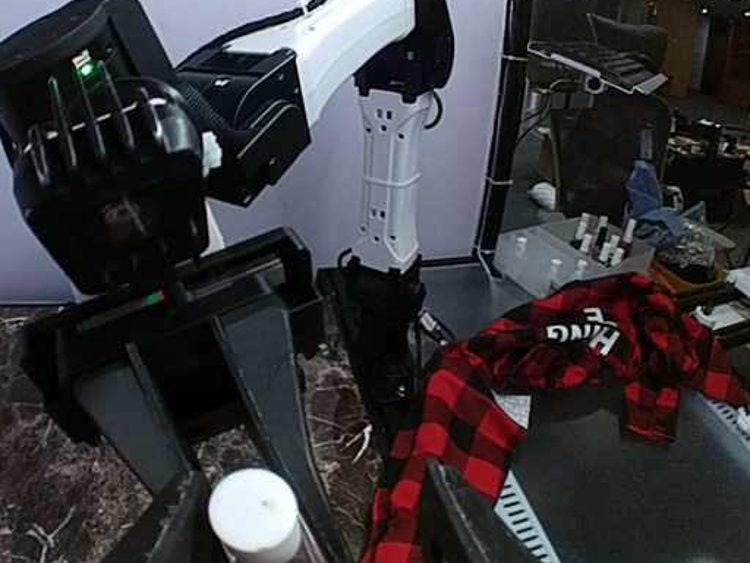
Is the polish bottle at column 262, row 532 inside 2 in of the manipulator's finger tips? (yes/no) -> yes
